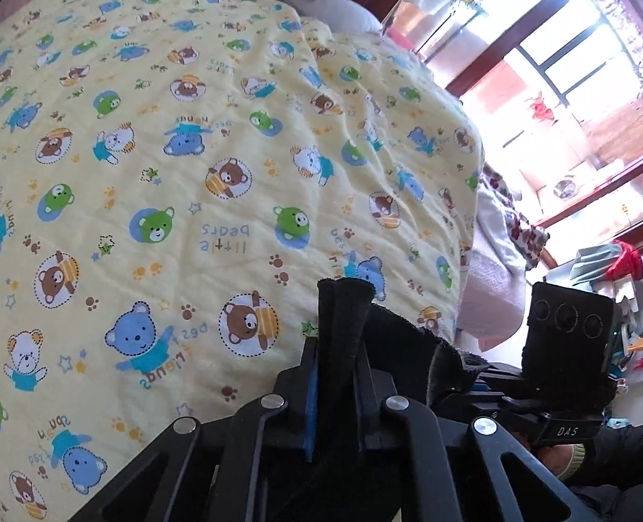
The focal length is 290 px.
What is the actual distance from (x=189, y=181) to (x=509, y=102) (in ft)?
10.999

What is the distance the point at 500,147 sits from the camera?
2.674 metres

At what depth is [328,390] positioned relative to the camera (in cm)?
9.6

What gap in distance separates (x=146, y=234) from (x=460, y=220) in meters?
0.286

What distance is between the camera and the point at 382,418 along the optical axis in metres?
0.071

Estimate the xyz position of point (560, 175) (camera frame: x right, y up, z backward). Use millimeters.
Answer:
(2782, 1046, -2404)

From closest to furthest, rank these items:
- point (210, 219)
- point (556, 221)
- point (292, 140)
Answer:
point (210, 219)
point (292, 140)
point (556, 221)

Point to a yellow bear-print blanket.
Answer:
(177,170)

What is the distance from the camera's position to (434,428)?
0.200 ft

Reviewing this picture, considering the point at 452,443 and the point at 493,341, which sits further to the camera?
the point at 493,341

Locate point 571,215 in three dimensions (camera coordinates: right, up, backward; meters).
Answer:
(2.232, 0.445, -1.826)

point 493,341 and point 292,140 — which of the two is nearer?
point 292,140

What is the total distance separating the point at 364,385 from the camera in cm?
8.6

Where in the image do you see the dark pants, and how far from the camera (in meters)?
[341, 319], 0.107 meters

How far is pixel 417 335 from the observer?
0.434 ft

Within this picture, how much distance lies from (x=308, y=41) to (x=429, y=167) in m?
0.219

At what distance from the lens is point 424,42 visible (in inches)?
59.22

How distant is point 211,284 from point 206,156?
0.091 meters

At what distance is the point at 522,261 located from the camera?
3.404 ft
